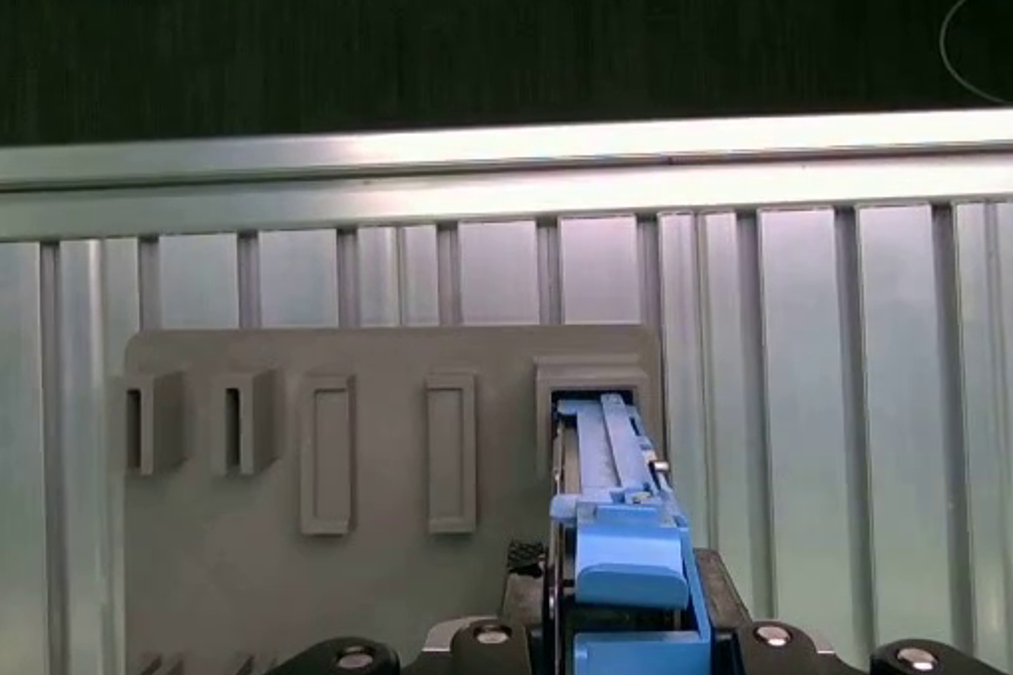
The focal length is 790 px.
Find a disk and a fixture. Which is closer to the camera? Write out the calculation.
Disk: at (613, 550), depth: about 12.7 cm
Fixture: at (387, 387), depth: about 30.1 cm
Comparison: 12.7 < 30.1
Closer: disk
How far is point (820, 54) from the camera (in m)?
1.120
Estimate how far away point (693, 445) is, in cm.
31.2
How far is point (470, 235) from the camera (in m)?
0.313
